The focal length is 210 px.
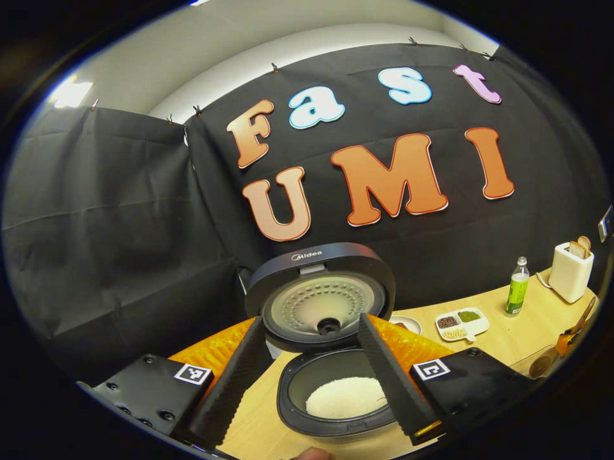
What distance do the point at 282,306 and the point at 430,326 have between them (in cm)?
50.9

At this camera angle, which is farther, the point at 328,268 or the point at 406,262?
the point at 406,262

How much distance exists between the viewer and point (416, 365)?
0.212 ft

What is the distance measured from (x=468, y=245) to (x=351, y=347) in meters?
0.56

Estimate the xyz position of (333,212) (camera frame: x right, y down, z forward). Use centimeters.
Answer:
(9.6, -7.2, 73.3)

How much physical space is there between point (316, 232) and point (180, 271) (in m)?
0.58

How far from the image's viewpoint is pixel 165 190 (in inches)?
29.64

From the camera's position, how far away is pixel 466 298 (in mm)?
548

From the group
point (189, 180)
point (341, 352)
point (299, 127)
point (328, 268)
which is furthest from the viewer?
point (189, 180)

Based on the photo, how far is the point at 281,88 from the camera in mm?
749

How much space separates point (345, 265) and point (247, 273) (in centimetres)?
85.6

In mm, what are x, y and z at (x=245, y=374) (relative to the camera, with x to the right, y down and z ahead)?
(-34, 92, 83)

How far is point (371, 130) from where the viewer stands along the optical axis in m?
0.62

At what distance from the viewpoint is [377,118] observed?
1.983 feet

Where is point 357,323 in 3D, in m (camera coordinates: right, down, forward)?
(0.094, 0.195, 0.332)

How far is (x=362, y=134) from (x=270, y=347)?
1389mm

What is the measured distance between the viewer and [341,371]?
0.33m

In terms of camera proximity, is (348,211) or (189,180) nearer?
(348,211)

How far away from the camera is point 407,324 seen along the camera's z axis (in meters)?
0.55

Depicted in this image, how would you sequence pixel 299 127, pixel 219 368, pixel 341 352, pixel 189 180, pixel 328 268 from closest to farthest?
1. pixel 219 368
2. pixel 328 268
3. pixel 341 352
4. pixel 299 127
5. pixel 189 180

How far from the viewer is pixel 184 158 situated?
91.7 cm

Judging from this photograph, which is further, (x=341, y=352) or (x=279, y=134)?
(x=279, y=134)

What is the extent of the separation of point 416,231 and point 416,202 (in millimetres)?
112
